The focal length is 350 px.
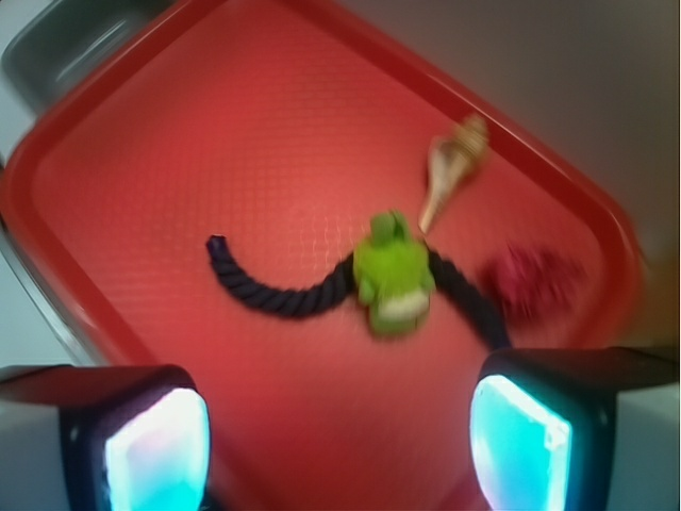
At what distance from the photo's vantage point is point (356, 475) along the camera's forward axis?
20.4 cm

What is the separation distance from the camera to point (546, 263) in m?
0.219

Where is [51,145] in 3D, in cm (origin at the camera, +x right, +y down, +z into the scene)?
(-21.1, -9.0, 25.5)

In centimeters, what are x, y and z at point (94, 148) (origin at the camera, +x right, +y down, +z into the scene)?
(-17.4, -8.5, 25.6)

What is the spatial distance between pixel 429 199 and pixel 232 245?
137 millimetres

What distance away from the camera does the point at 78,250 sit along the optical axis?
0.237m

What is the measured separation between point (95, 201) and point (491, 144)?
11.43 inches

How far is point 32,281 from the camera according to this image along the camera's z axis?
0.227 meters

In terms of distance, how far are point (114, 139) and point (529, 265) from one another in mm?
307

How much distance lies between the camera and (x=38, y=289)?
225 millimetres

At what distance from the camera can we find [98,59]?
27.1 cm

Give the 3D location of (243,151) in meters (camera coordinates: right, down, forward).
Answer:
(-0.059, -0.080, 0.255)

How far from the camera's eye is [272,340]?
0.223 meters

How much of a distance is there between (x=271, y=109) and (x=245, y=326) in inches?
6.34

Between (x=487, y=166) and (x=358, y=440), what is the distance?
0.672 ft

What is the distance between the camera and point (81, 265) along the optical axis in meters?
0.234

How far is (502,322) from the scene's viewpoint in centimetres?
21.7

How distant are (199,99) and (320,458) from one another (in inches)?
10.51
